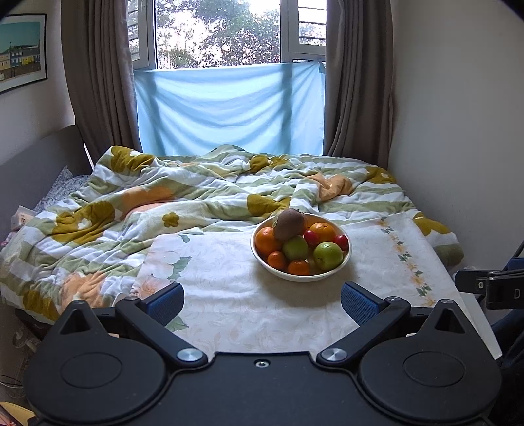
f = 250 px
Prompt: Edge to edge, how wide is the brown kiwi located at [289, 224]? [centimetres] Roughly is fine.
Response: 6 centimetres

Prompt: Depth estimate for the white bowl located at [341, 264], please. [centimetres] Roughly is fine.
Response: 41 centimetres

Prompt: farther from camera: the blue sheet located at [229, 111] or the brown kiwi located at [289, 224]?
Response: the blue sheet

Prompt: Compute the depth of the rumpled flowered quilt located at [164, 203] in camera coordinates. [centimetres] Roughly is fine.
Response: 92 centimetres

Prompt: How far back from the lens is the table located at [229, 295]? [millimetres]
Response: 403 millimetres

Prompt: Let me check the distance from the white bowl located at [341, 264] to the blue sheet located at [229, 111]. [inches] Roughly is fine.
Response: 55 inches

